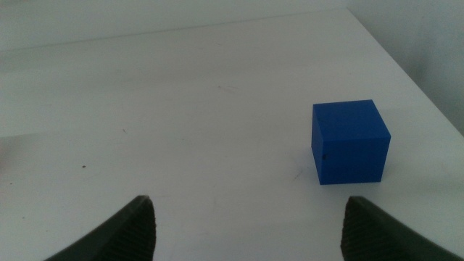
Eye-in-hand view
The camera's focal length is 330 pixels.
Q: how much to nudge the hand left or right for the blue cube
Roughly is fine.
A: Right 8 centimeters.
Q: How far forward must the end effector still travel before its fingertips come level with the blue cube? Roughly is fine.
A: About 13 centimeters.
